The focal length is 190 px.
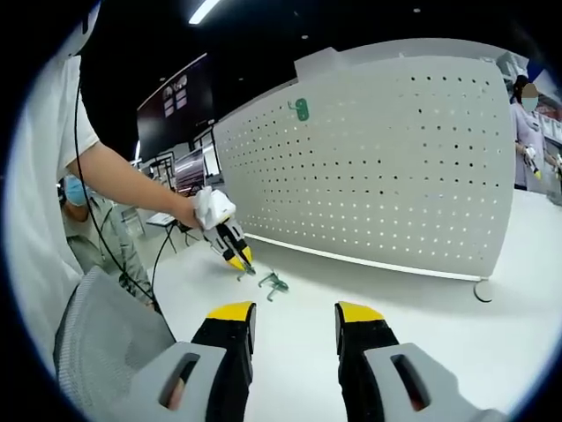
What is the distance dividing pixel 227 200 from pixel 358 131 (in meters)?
0.271

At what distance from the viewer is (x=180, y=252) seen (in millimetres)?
589

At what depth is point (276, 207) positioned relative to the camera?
460 millimetres

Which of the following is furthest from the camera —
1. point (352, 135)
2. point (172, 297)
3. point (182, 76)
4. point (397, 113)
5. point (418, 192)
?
point (182, 76)

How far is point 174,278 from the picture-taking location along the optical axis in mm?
434

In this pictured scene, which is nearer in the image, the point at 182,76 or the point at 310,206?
the point at 310,206

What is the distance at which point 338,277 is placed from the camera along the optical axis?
330 millimetres

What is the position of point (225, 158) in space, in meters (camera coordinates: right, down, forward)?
(-0.170, -0.160, 0.538)

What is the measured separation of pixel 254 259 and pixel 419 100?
482mm

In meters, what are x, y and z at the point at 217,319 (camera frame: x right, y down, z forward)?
(-0.034, 0.056, 0.082)

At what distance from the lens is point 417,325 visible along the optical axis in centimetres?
17.3

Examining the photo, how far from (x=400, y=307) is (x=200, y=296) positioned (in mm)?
386

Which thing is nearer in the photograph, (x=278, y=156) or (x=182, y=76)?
(x=278, y=156)

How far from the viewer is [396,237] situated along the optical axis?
28.1 centimetres

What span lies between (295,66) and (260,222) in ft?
11.115

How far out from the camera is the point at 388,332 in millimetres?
62

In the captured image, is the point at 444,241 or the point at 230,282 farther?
the point at 230,282

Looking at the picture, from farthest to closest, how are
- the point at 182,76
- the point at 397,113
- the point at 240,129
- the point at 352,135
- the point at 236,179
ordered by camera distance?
the point at 182,76, the point at 236,179, the point at 240,129, the point at 352,135, the point at 397,113

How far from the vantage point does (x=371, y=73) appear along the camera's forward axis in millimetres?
205

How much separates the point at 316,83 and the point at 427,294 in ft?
1.348

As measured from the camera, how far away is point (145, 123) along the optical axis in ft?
2.453

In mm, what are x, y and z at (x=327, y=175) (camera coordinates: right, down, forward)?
(86, -67, 334)

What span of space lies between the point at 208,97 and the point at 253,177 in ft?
1.439
